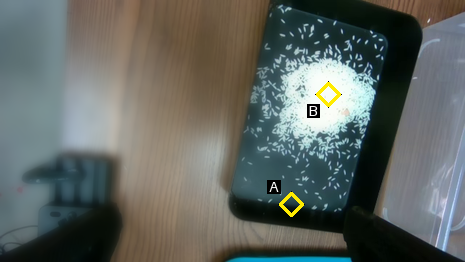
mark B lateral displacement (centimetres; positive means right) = 12.3
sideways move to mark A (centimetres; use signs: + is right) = 8.0
